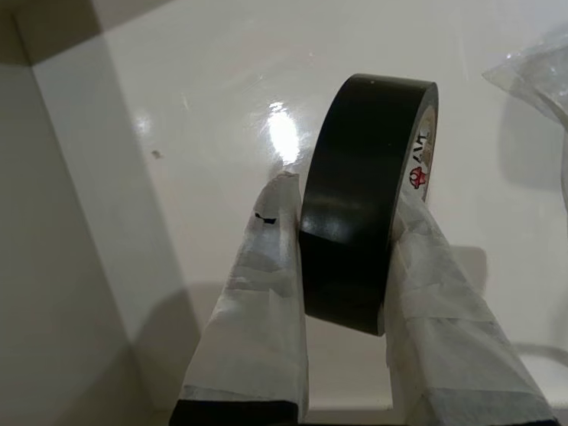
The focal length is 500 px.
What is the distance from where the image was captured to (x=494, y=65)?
223mm

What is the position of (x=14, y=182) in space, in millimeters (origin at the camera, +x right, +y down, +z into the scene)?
(-160, -18, 295)

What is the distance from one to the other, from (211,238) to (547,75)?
19.9 cm

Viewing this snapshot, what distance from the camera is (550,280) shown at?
0.784 ft

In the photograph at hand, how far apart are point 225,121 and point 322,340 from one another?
13.9 cm

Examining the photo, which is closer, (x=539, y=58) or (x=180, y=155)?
(x=539, y=58)

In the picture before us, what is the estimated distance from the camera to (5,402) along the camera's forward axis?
266mm

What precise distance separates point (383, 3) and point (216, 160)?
0.124 m

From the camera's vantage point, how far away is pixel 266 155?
27.8 cm

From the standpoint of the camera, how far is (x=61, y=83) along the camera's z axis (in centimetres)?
31.6

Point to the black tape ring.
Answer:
(363, 162)

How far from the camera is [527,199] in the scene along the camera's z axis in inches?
9.20

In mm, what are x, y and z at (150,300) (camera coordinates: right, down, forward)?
(-89, 59, 334)

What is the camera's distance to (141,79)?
29.4 centimetres

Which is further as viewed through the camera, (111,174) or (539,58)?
(111,174)

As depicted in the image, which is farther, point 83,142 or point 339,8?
point 83,142

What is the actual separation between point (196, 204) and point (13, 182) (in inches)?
4.23

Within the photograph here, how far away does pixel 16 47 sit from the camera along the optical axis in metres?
0.314
